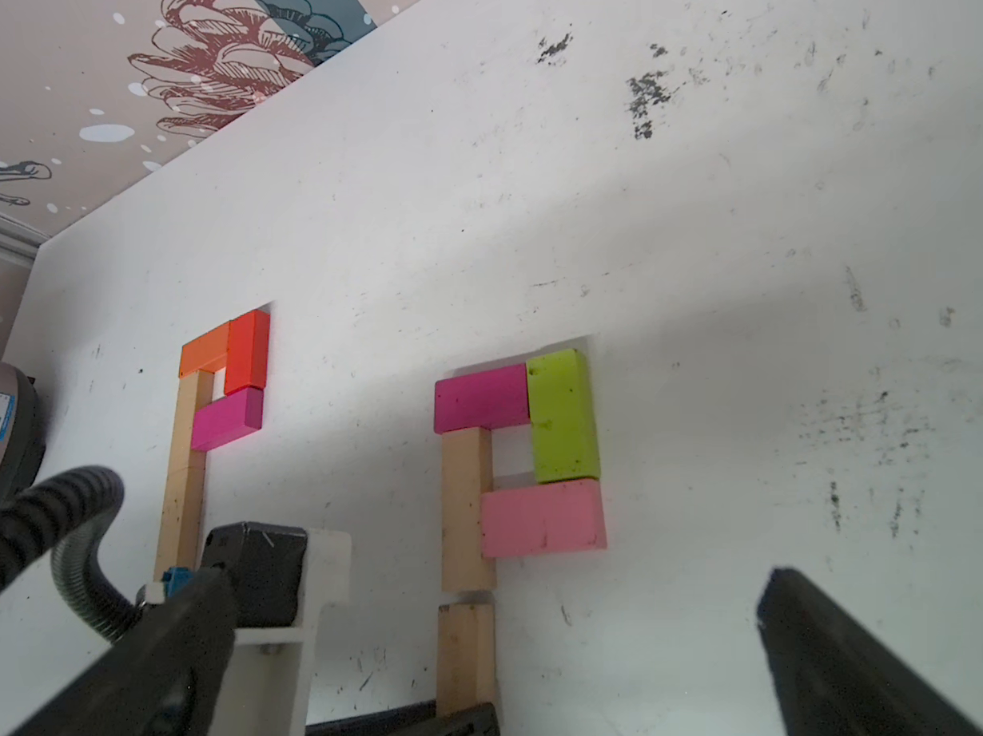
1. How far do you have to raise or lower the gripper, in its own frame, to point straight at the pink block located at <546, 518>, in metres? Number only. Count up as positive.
-0.12
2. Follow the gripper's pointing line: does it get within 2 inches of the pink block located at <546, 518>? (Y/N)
N
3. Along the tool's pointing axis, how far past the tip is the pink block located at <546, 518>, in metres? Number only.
0.12
